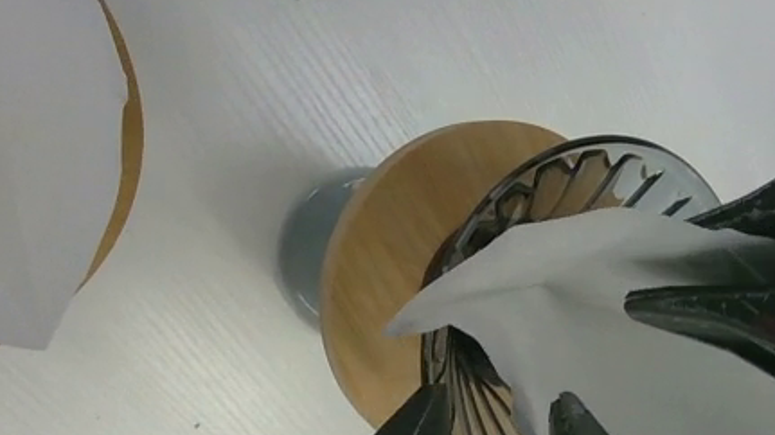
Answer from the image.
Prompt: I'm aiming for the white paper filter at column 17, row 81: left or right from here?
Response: left

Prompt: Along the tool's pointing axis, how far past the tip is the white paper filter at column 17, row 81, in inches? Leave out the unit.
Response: 0.9

